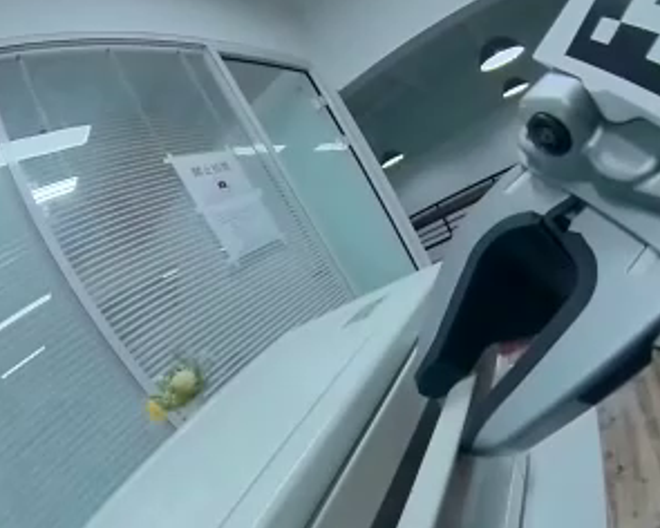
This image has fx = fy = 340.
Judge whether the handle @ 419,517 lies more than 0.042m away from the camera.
Yep
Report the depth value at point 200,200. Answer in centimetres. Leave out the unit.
130.2
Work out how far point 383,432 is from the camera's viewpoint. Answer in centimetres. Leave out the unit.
14.2
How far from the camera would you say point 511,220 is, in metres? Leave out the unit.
0.132
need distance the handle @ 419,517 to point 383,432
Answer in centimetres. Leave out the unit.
5.1
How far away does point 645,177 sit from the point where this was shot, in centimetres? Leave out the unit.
7.7
